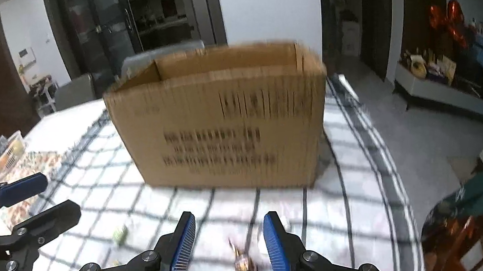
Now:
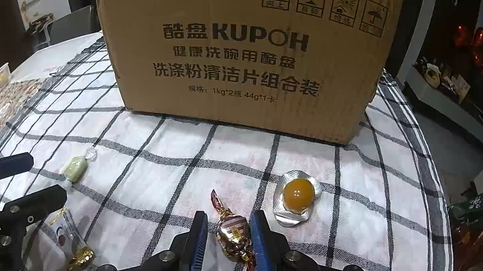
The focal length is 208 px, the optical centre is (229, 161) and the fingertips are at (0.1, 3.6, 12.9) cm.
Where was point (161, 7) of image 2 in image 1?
[159, 123]
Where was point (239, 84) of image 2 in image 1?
[222, 164]
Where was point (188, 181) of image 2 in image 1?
[201, 234]
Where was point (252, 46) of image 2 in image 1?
[224, 141]
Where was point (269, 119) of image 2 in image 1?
[249, 180]
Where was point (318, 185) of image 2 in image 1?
[289, 221]
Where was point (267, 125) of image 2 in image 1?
[249, 184]
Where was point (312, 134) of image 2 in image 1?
[283, 184]
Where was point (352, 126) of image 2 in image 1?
[311, 172]
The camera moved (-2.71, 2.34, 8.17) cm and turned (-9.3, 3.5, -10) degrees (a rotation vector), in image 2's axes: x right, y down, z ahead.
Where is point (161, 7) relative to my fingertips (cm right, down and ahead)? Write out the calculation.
In image 1: (159, 123)
Lens distortion: too large to triangulate
Depth by eye ≈ 11.2 cm
Right of the camera ≈ -4.8 cm
Down from the camera ≈ -11.0 cm
Offset = (right, down, depth) - fingertips = (-4.8, -11.0, 11.2) - (0.1, 3.6, 12.9) = (-4.9, -14.6, -1.7) cm
Between the fingers? no
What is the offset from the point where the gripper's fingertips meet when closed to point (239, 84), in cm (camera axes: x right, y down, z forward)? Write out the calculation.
In image 1: (222, 164)
Lens distortion: too large to triangulate
Depth by eye ≈ 15.5 cm
Right of the camera ≈ 0.8 cm
Down from the camera ≈ -6.1 cm
Offset = (right, down, depth) - fingertips = (0.8, -6.1, 15.5) - (0.1, 3.6, 12.9) = (0.7, -9.7, 2.6) cm
Between the fingers? no
